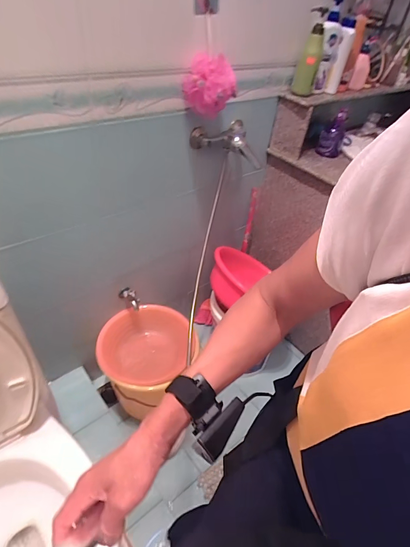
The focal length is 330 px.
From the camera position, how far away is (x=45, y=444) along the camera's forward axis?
688mm

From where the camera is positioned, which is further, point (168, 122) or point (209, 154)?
point (209, 154)

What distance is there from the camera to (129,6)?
678 mm

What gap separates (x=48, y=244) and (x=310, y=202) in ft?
2.970

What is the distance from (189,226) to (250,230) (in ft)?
0.933

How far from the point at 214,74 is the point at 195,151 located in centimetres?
21.8

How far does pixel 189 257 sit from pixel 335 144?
2.272 feet

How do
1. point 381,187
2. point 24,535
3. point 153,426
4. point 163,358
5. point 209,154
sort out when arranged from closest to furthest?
point 381,187
point 153,426
point 24,535
point 209,154
point 163,358

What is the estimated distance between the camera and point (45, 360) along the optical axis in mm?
1188

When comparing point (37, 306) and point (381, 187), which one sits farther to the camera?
point (37, 306)

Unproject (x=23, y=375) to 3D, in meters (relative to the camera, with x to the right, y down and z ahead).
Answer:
(-0.339, 0.191, 0.612)

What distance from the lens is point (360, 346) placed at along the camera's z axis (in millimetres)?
233

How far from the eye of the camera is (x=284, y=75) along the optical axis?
1076 mm

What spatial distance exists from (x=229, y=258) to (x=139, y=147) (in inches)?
20.14

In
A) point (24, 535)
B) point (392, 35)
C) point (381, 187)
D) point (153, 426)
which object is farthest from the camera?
point (392, 35)

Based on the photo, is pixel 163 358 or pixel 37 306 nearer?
pixel 37 306

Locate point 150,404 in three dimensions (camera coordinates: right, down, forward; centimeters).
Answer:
(-18.3, 43.8, 109.1)

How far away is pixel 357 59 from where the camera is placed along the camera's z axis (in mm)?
1142

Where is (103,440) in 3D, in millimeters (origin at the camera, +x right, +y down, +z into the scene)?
(-350, 576, 1120)

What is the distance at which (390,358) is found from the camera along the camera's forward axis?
0.688 ft

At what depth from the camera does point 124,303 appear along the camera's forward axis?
4.451ft

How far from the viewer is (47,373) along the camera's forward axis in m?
1.186

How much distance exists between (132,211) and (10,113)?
45.5 centimetres
